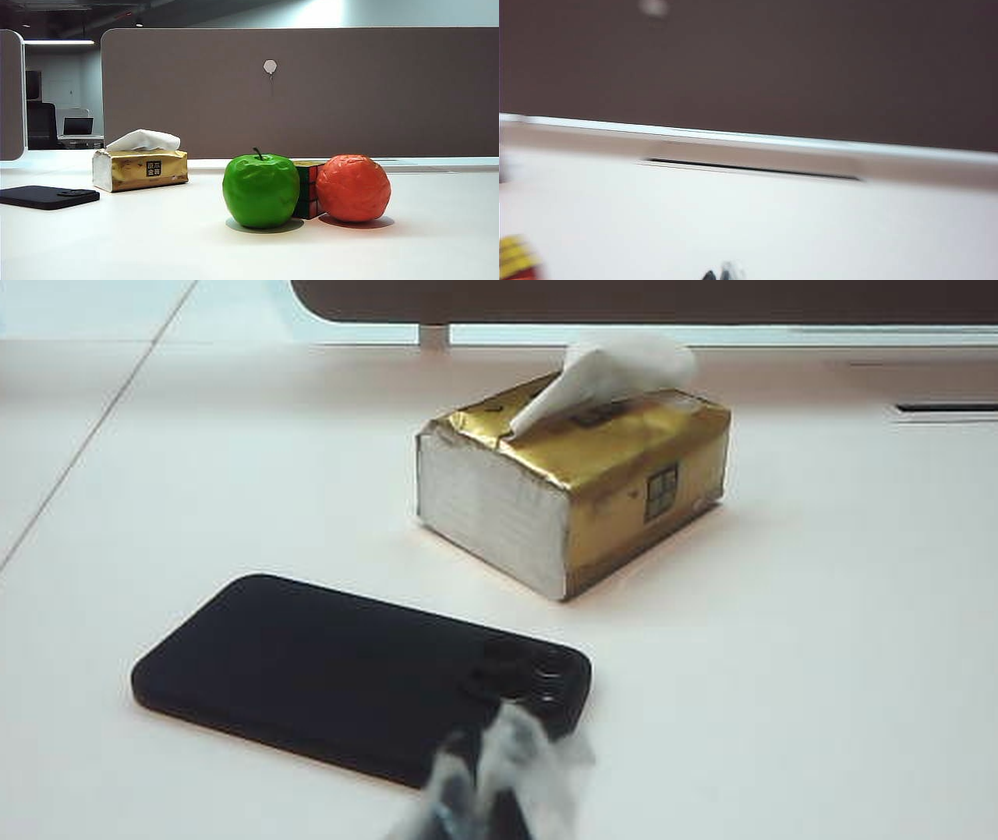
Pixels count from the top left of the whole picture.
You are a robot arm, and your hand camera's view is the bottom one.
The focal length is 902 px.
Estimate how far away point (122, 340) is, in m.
0.667
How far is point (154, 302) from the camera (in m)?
0.746
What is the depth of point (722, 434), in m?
0.469
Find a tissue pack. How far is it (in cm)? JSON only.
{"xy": [574, 482], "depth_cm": 38.9}
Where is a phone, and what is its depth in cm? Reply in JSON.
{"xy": [359, 675], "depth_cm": 34.2}
